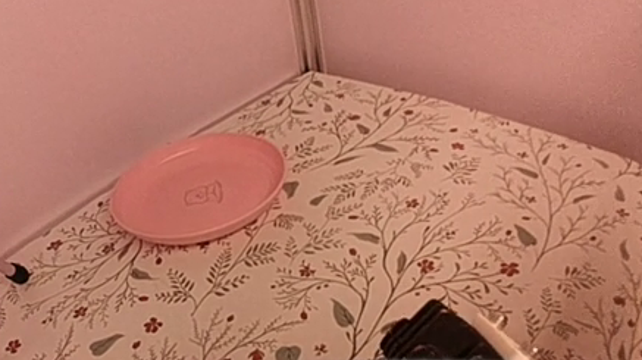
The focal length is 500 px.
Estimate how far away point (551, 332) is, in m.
0.34
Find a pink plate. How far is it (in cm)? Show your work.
Position in the image: (203, 187)
Edges: (112, 214), (284, 165)
Size in the image = √((284 - 112)² + (214 - 165)²) = 179 px
Physical size ≈ 19.5 cm
Depth = focal length · physical size / size in the image = 500 · 19.5 / 179 = 54.5 cm
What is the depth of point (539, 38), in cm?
53.2
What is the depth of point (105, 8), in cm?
54.9
